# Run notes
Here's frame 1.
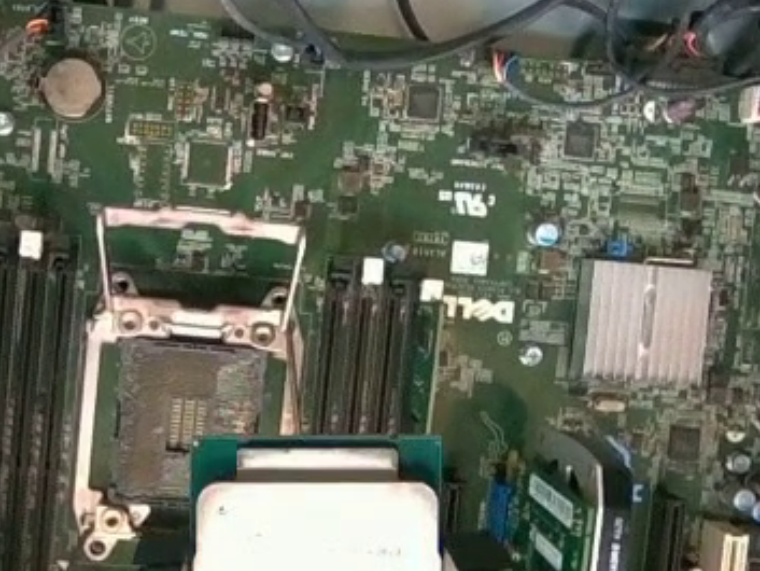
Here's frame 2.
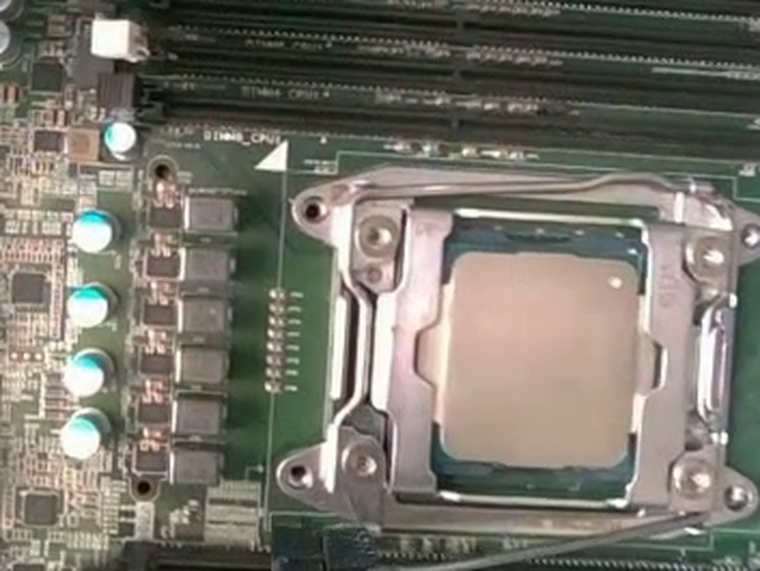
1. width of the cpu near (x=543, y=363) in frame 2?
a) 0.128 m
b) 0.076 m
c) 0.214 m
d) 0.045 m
d)
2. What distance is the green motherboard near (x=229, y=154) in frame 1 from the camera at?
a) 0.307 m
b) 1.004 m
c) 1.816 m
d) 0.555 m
a)
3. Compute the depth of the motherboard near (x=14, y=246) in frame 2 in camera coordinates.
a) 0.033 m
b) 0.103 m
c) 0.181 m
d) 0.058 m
c)
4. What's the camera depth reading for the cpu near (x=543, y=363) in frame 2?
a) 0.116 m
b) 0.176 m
b)
